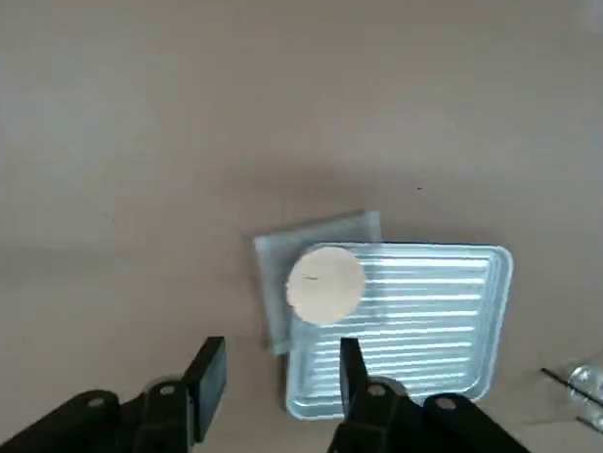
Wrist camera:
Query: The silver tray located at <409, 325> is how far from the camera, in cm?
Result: about 42.7 cm
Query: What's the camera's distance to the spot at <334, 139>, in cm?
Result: about 36.8 cm
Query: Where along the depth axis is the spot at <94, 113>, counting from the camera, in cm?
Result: about 31.6 cm
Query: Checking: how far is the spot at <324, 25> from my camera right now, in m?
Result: about 0.346 m
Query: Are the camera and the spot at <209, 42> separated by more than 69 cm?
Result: nope
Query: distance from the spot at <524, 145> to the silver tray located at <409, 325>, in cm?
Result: about 23.9 cm
